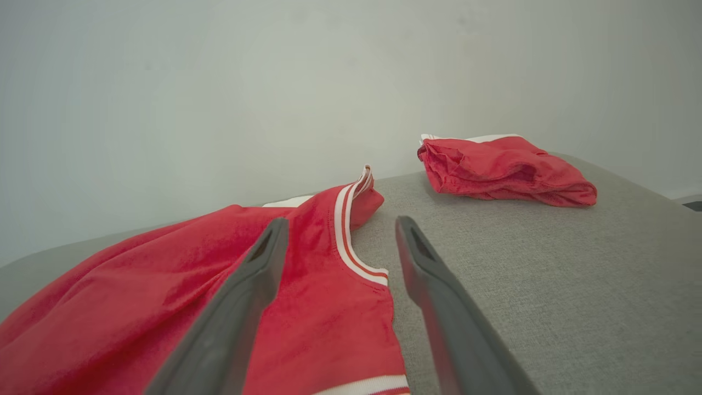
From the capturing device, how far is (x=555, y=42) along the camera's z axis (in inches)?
18.74

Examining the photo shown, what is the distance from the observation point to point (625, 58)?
48.8 centimetres

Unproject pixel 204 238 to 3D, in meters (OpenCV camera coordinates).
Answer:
(-0.136, 0.020, 0.242)

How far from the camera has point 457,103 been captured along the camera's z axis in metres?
0.521

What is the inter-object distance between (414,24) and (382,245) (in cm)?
42.0

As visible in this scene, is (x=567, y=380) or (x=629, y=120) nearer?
(x=567, y=380)

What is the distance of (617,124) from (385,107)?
0.503 meters

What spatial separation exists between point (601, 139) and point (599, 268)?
1.775ft

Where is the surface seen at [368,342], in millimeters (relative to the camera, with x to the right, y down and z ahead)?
(10, 82, 172)

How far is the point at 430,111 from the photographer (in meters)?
0.527

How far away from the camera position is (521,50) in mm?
481

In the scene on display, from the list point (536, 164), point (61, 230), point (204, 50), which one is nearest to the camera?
point (536, 164)

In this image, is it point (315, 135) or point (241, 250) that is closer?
point (241, 250)

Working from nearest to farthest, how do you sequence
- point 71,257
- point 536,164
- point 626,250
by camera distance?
1. point 626,250
2. point 536,164
3. point 71,257

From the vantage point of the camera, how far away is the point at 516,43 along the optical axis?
476 millimetres

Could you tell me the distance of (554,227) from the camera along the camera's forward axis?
0.812 feet

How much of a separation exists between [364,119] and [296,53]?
0.556 ft

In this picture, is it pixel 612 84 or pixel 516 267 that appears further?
pixel 612 84

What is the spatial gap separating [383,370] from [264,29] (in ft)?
1.775

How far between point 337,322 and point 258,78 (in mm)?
479

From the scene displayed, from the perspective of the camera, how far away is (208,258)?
23.7 centimetres

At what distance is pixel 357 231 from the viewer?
294 mm

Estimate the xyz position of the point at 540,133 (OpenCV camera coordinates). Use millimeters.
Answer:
(396, -175, 551)
